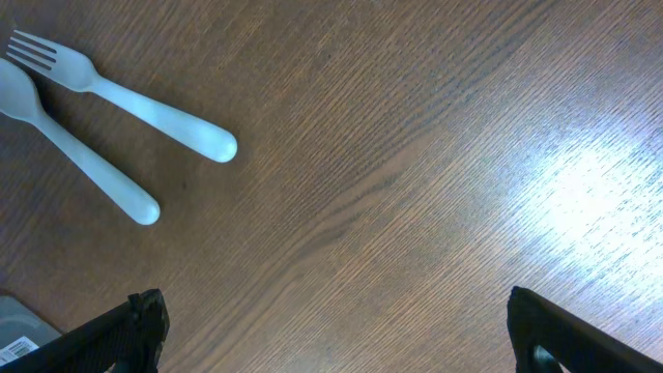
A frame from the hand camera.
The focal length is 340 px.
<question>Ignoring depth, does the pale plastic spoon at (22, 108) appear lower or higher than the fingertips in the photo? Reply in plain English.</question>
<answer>The pale plastic spoon at (22, 108) is higher in the photo.</answer>
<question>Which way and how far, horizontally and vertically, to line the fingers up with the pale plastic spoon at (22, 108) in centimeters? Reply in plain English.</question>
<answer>In the wrist camera view, aligning the jaws with the pale plastic spoon at (22, 108) takes a move of 21.2 cm to the left and 2.4 cm up.</answer>
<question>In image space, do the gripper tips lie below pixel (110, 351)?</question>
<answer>No.</answer>
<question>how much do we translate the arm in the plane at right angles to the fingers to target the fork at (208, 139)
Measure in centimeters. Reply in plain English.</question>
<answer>The end effector points straight at the fork at (208, 139) after shifting 8.1 cm to the left and 0.6 cm up.</answer>
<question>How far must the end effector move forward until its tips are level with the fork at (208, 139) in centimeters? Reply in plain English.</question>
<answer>The fingertips would draw even with the fork at (208, 139) after a forward move of 14.3 cm.</answer>
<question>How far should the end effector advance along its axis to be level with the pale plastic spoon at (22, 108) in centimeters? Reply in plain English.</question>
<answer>Along the gripper's pointing direction, the pale plastic spoon at (22, 108) lies ahead of the fingertips by 15.7 cm.</answer>
